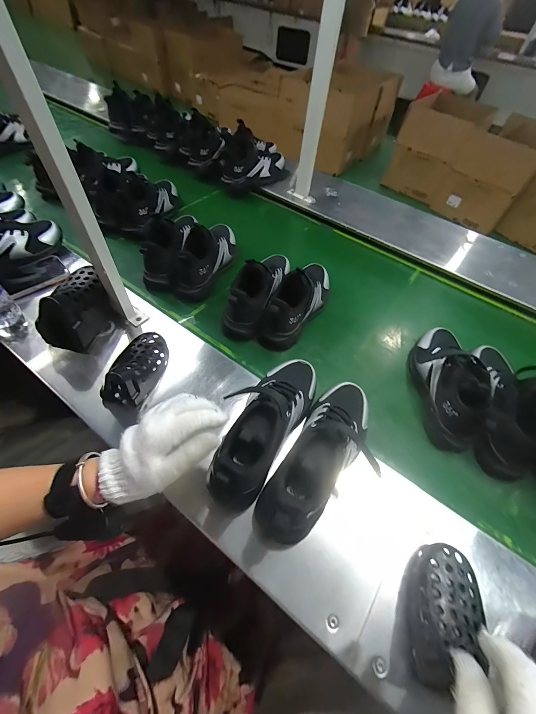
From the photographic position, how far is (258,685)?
1.434 ft

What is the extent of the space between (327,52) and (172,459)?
86.4 centimetres

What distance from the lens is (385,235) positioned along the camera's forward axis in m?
0.88

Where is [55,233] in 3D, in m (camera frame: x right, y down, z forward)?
(-0.488, -0.283, 0.665)

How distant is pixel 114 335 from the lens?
56.8 cm

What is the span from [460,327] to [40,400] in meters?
1.30

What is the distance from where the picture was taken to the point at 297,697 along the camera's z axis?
473 mm

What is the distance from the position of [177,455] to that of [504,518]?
1.687 ft

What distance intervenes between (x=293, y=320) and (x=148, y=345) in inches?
10.69

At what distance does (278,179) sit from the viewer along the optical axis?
94.0 cm

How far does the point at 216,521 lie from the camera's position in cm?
48.6

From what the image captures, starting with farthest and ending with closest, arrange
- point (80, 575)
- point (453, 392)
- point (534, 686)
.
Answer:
point (453, 392)
point (80, 575)
point (534, 686)

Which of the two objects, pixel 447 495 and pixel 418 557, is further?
pixel 447 495

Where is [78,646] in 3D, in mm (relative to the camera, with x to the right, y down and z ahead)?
(-164, 250, 251)

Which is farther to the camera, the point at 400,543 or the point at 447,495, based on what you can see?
the point at 447,495

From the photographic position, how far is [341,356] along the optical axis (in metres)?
0.60

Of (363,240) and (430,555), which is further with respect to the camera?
(363,240)

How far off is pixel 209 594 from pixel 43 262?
765 mm

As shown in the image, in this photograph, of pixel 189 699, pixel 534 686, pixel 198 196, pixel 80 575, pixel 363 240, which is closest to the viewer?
pixel 534 686

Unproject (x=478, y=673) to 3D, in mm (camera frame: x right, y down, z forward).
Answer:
(166, 250, 229)

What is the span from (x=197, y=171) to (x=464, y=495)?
112.8 centimetres

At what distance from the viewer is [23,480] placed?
31.7 cm

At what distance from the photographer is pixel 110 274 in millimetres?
512
